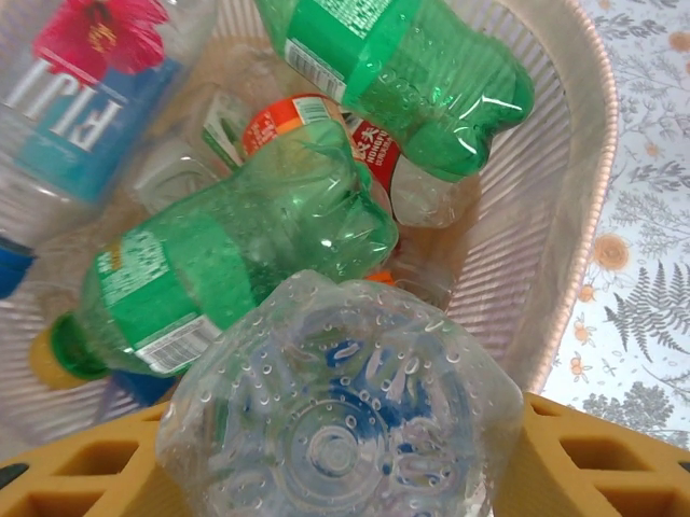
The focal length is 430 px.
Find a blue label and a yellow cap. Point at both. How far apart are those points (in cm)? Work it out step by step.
Blue label: at (87, 131), depth ≈ 17.4 cm
Yellow cap: at (44, 363), depth ≈ 17.8 cm
Difference across the image ≈ 9.9 cm
Depth difference = 17.8 - 17.4 = 0.4 cm
Distance = √(difference across the image² + depth difference²) = √(9.9² + 0.4²) = 9.9 cm
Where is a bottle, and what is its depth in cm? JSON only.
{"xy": [92, 69], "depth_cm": 16.9}
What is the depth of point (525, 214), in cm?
18.8
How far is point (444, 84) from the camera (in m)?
0.171
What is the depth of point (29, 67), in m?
0.164
